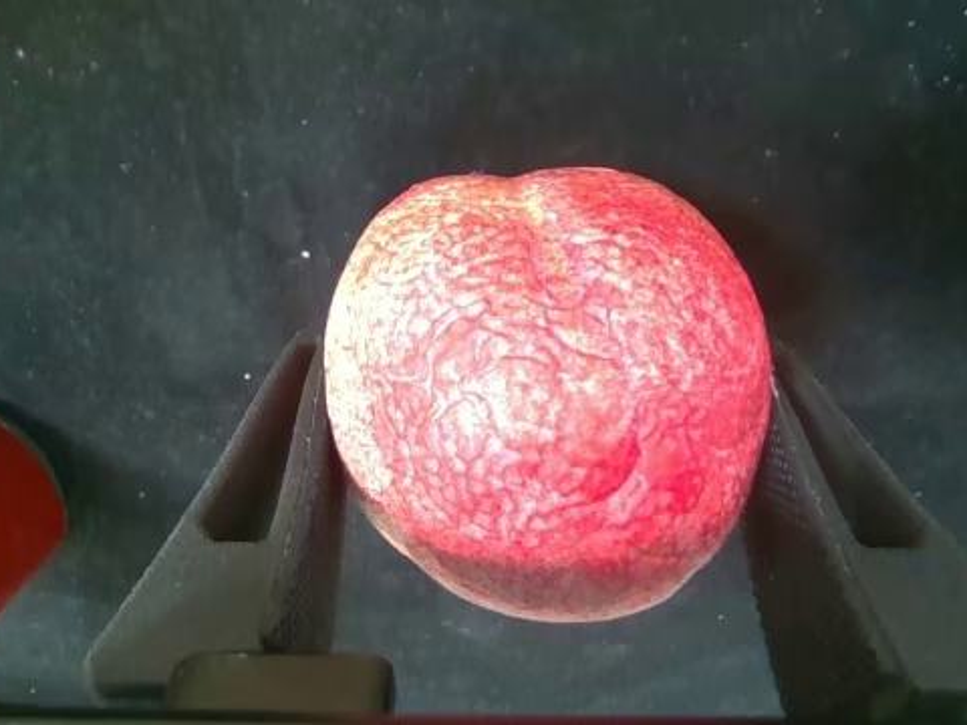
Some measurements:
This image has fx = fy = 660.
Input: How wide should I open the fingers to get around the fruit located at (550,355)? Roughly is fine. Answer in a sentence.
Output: The true width of the fruit located at (550,355) is 3 in.
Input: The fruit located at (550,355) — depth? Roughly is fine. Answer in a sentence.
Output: The range from the camera to the fruit located at (550,355) is 3 in.
